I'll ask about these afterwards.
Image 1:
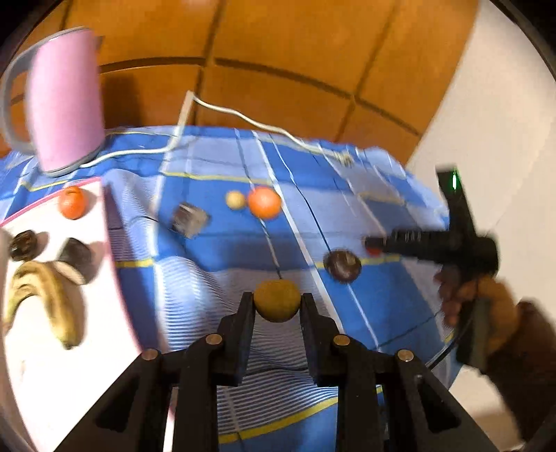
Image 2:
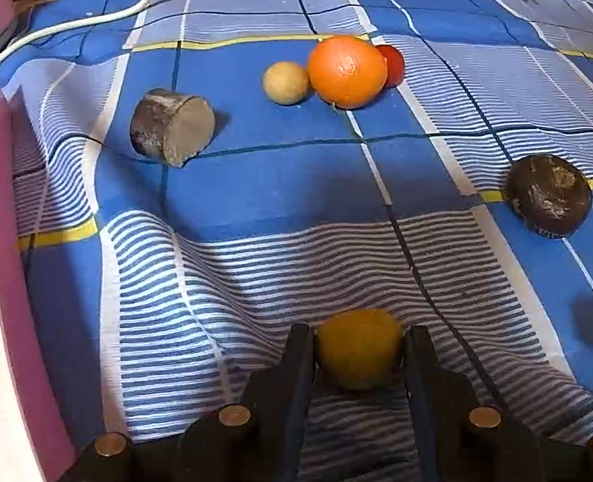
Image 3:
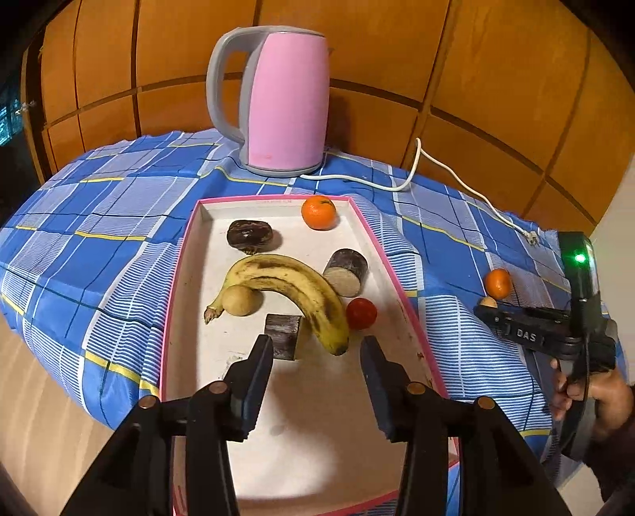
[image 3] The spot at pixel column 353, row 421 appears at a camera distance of 15.0 cm.
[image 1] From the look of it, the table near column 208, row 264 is 19.5 cm from the camera.
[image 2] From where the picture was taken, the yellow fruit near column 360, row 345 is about 11.2 cm away.
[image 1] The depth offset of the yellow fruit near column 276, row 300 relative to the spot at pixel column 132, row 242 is -6.3 cm.
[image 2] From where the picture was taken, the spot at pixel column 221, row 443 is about 7.2 cm away.
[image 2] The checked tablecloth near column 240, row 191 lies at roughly 17.4 cm from the camera.
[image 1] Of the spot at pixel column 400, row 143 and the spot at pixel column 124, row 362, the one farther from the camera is the spot at pixel column 400, row 143.
